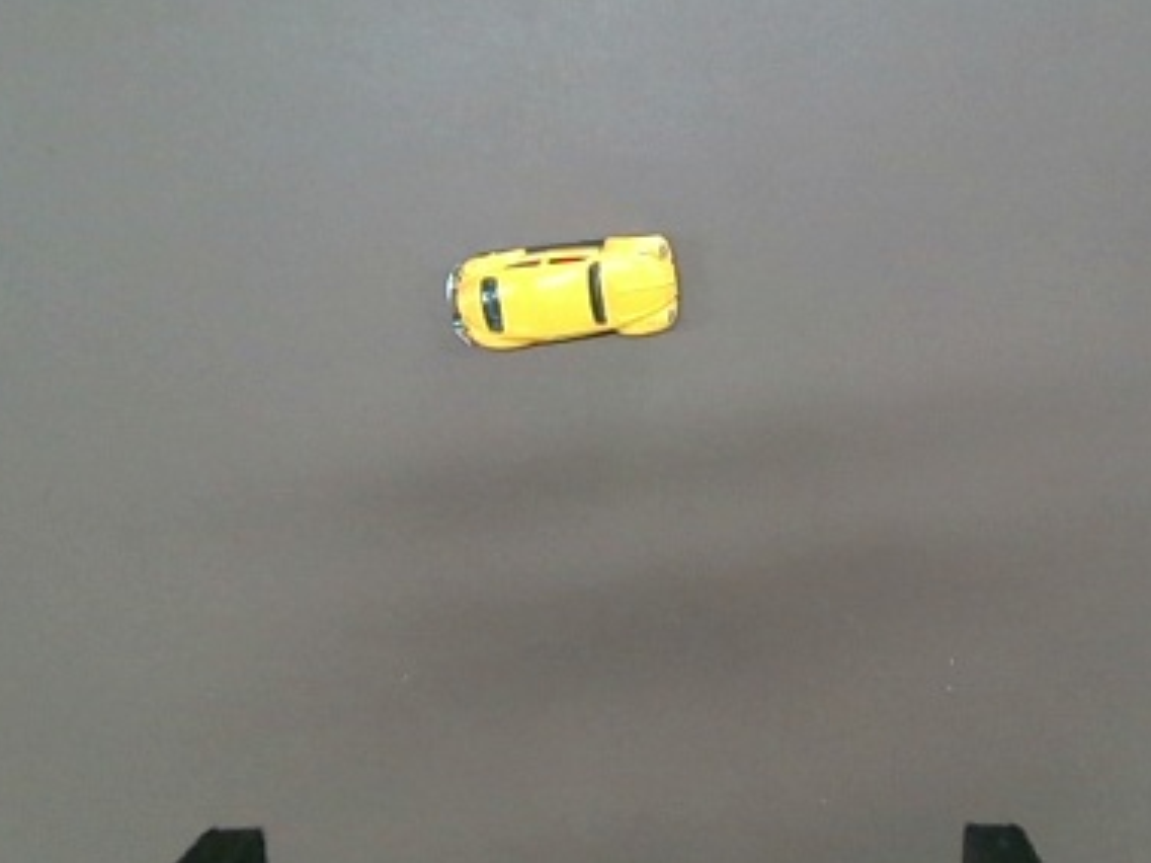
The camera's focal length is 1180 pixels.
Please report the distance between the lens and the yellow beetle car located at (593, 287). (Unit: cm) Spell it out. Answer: fifty-six centimetres
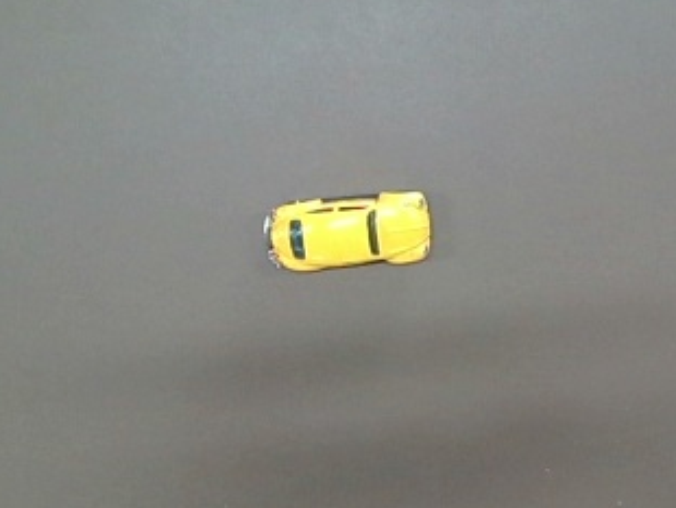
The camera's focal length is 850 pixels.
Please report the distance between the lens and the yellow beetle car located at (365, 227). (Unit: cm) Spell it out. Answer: fifty-five centimetres
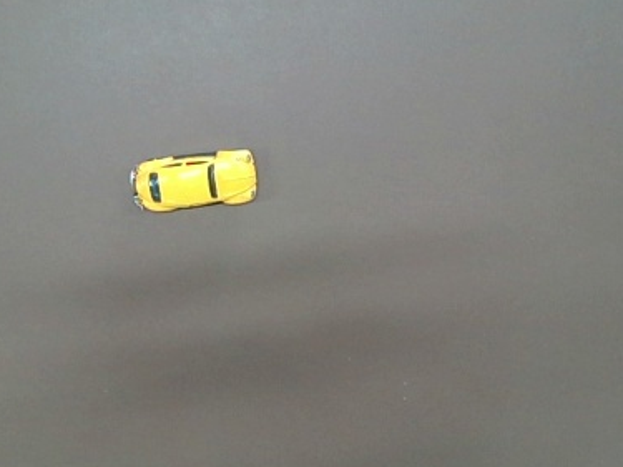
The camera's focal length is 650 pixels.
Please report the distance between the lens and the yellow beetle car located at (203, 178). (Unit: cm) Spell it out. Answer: fifty-six centimetres
